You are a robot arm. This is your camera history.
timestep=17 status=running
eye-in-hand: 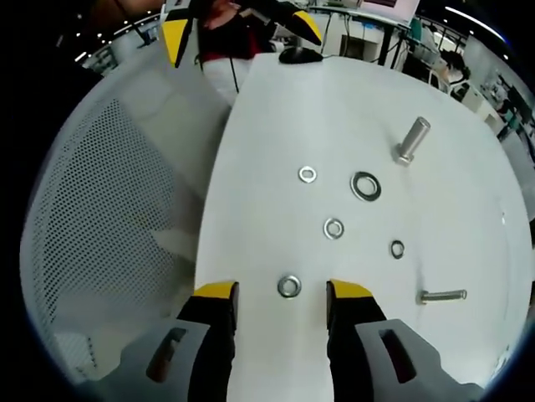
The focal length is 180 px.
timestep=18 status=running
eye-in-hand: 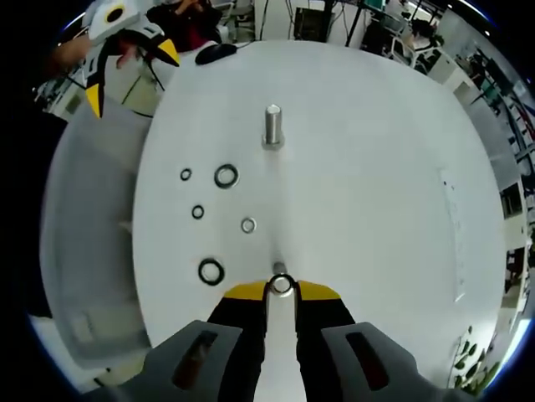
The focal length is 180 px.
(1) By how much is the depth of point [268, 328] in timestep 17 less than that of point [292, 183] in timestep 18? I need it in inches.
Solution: 4.4
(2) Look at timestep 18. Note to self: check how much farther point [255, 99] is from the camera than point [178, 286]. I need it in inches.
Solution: 3.1
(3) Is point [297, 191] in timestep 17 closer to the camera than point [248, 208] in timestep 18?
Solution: Yes.
